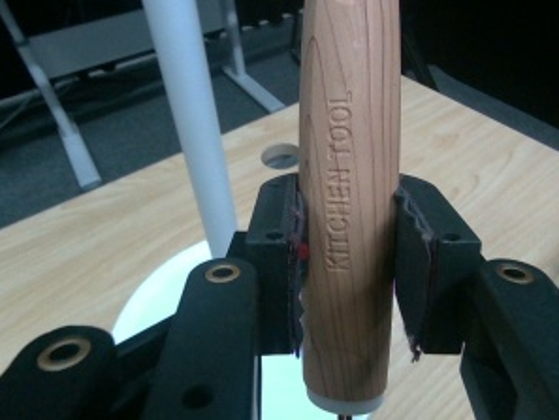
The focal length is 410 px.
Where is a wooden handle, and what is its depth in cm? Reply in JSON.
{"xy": [349, 115], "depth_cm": 9.0}
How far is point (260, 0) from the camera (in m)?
2.039
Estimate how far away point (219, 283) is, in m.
0.070
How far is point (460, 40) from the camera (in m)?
1.467
